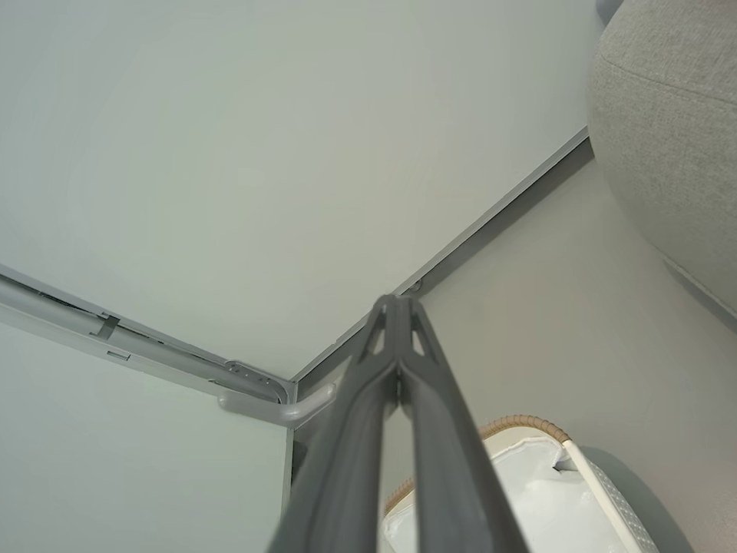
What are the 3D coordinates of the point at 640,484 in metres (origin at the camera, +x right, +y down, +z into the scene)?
(0.297, 0.227, 0.390)

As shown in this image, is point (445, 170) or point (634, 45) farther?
point (445, 170)

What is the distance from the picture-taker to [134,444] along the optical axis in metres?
0.62

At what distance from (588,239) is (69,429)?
0.85m

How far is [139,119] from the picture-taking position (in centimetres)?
54.2

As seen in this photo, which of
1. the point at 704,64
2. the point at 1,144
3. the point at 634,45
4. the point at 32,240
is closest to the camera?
the point at 704,64

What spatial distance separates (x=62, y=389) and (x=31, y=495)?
15.6cm

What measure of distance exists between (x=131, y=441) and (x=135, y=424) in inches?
1.13

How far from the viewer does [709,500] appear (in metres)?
0.34

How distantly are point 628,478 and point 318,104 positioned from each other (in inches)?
24.33

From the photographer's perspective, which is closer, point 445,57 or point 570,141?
point 445,57

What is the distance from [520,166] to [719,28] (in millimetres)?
451

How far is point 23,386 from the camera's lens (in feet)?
1.84

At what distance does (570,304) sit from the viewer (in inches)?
21.87

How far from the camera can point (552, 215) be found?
2.186 feet

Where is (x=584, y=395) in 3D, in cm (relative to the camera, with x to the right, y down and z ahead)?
(28.4, 15.6, 47.9)

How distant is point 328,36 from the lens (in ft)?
1.64

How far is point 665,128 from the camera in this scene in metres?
0.23

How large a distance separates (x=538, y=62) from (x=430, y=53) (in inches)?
6.43

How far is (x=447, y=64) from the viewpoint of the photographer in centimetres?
52.9

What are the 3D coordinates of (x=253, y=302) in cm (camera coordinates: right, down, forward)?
(-23.3, 5.4, 77.9)

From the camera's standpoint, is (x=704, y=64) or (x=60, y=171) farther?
(x=60, y=171)

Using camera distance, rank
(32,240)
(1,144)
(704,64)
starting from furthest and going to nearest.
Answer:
(32,240), (1,144), (704,64)
